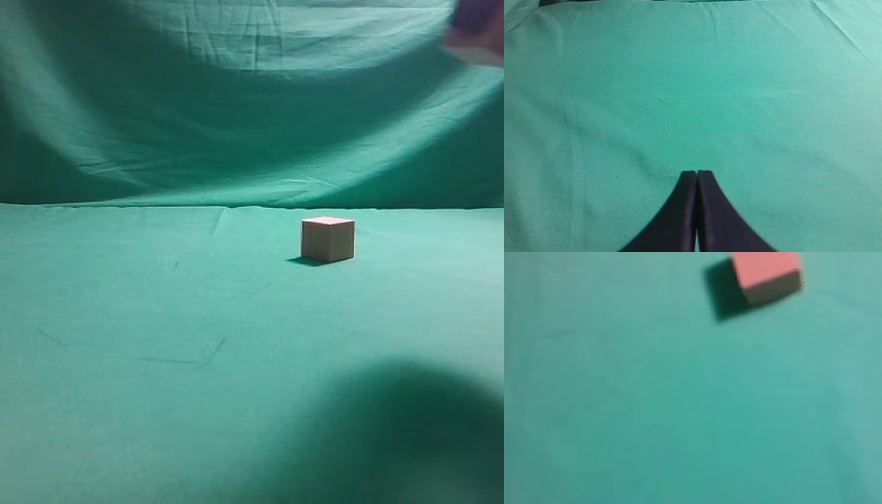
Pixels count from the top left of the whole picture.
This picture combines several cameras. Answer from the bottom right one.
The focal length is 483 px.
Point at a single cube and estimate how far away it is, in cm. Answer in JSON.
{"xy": [761, 260], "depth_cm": 23.5}
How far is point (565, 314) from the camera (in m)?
0.285
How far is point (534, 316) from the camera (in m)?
0.290
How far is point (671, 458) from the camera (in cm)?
27.0
